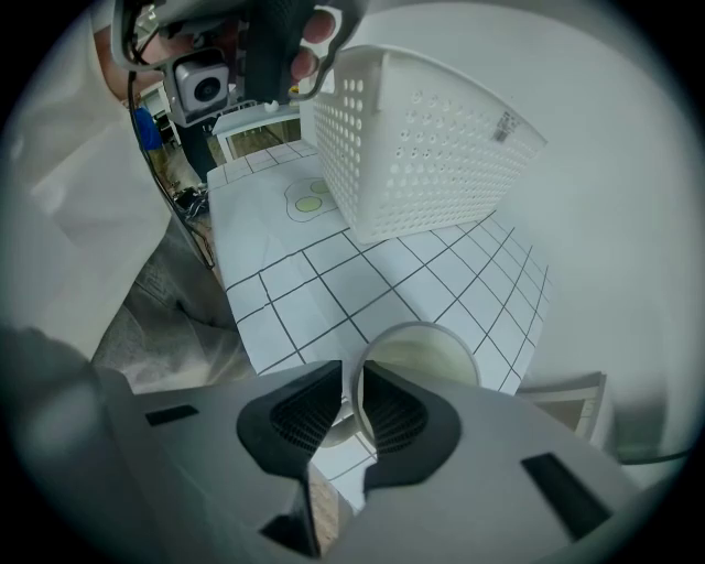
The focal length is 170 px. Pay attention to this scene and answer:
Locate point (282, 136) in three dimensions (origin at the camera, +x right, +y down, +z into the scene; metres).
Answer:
(-1.091, -2.215, 2.038)

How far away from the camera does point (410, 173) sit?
5.79 inches

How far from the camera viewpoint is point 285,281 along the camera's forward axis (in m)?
0.208

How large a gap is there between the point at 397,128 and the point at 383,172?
0.042m

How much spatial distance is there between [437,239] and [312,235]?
20.9cm

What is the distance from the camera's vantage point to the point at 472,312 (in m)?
0.201

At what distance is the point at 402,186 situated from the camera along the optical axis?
0.527 feet

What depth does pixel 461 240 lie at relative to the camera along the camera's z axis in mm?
263

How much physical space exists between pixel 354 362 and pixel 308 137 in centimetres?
60.3

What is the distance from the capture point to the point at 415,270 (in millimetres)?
228

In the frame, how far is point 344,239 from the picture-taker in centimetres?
24.6

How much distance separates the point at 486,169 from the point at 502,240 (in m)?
0.198

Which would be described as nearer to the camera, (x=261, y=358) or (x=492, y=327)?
(x=261, y=358)

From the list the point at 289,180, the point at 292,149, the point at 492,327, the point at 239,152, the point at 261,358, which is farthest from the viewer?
the point at 239,152

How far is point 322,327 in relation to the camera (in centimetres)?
18.5

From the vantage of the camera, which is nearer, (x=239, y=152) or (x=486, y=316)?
(x=486, y=316)

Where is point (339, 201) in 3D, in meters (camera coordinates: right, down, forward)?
(-0.019, -0.121, 0.255)

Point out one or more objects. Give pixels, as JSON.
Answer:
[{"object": "cup", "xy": [425, 355]}]
